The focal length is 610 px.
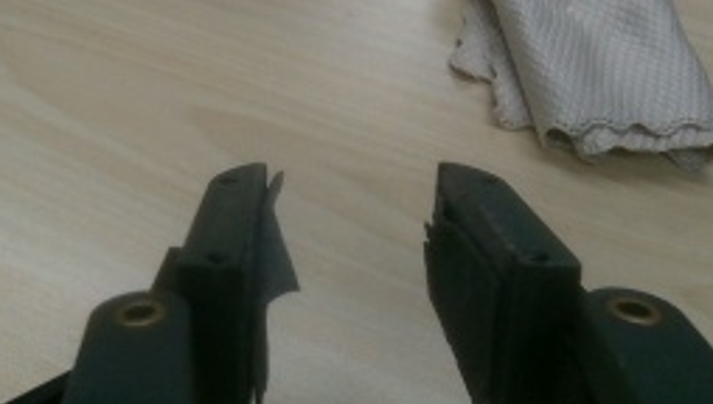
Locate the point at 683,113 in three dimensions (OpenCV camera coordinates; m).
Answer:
(0.096, -0.026, 0.189)

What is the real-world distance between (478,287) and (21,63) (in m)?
0.167

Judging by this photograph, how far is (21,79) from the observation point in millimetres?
178

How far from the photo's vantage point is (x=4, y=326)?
13.7 centimetres

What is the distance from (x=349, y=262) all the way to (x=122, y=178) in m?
0.067

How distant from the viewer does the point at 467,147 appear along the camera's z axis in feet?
0.619

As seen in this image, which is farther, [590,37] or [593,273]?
[590,37]

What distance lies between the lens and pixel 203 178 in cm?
16.8

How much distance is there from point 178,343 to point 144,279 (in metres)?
0.093

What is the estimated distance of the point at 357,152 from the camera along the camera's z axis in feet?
0.595

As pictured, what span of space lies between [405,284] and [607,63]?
10.4cm

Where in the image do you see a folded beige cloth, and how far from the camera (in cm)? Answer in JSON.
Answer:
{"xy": [590, 9], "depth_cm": 21.7}

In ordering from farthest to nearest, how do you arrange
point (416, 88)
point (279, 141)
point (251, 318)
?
point (416, 88) > point (279, 141) > point (251, 318)

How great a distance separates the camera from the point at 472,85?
0.204m

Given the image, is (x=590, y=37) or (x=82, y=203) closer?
(x=82, y=203)

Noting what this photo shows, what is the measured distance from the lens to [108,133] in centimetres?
17.2

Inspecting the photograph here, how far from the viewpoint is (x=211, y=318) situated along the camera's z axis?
7.2 centimetres

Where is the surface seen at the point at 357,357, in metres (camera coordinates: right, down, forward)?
(0.000, 0.037, 0.147)
